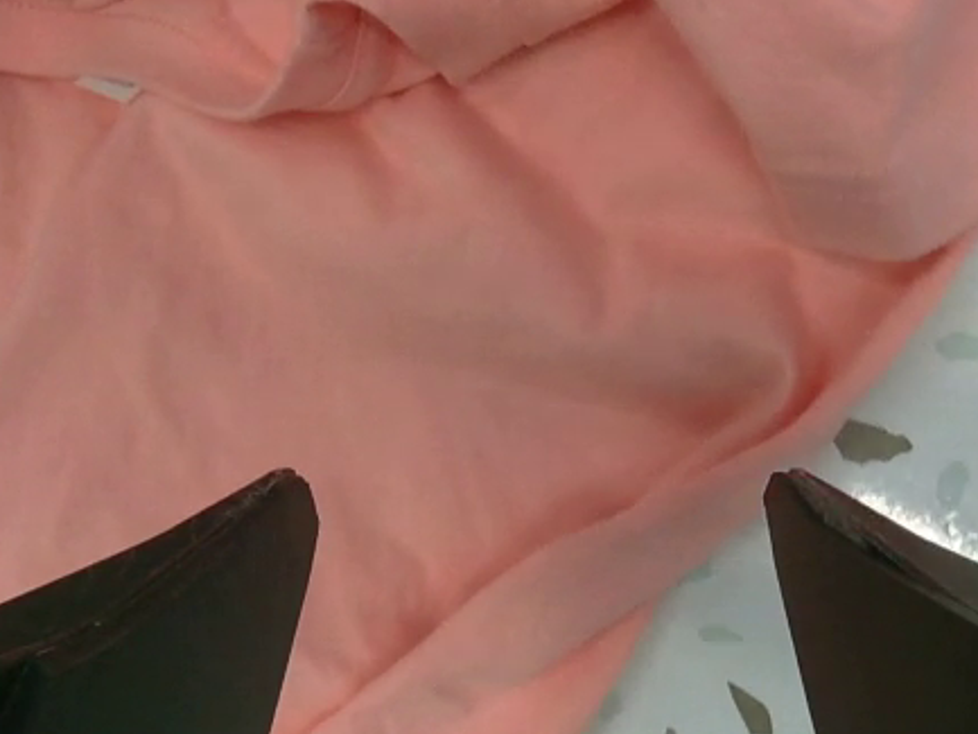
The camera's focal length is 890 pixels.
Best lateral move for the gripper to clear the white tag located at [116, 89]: right.
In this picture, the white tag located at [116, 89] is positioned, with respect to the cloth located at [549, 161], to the left.
